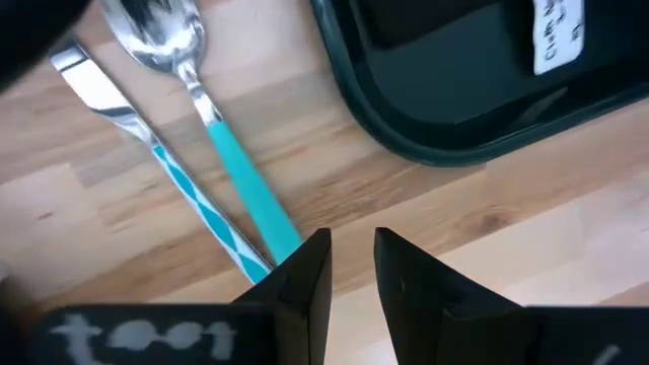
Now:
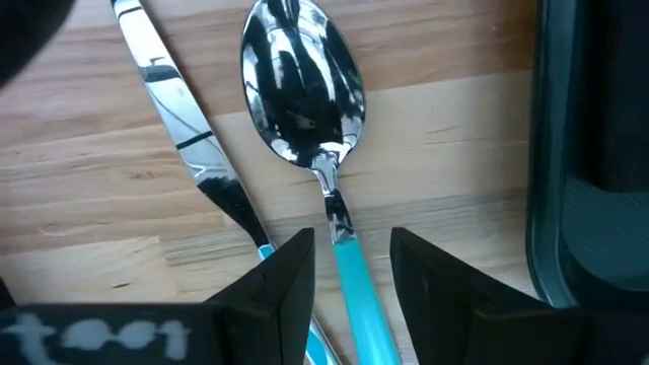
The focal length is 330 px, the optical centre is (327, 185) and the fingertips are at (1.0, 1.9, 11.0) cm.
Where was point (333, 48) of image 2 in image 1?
out of view
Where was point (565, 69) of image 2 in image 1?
out of view
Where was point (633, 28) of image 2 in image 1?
out of view
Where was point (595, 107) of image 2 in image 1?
out of view
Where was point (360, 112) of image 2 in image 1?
[198, 19]
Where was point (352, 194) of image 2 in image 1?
[213, 90]
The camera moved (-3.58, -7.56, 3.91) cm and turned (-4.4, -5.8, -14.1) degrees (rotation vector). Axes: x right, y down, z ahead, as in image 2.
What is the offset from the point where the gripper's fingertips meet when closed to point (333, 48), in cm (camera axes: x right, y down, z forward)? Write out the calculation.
Match in image 1: out of view, so can't triangulate
Depth by eye ≈ 10.7 cm
Right of the camera = (x - centre x) * depth / focal length = (333 - 327) * 10.7 / 330 = 0.2 cm
Down from the camera = (y - centre y) * depth / focal length = (48 - 185) * 10.7 / 330 = -4.4 cm
Offset = (right, down, depth) - fingertips = (0.2, -4.4, 10.7) - (1.0, 1.9, 11.0) = (-0.8, -6.3, -0.3) cm
Is that point where the fingertips would close? no
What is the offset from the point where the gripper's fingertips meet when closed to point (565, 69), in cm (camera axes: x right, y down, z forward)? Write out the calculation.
Match in image 1: out of view, so can't triangulate
Depth by eye ≈ 9.3 cm
Right of the camera = (x - centre x) * depth / focal length = (565 - 327) * 9.3 / 330 = 6.7 cm
Down from the camera = (y - centre y) * depth / focal length = (69 - 185) * 9.3 / 330 = -3.3 cm
Offset = (right, down, depth) - fingertips = (6.7, -3.3, 9.3) - (1.0, 1.9, 11.0) = (5.7, -5.2, -1.7) cm
Is that point where the fingertips would close? no
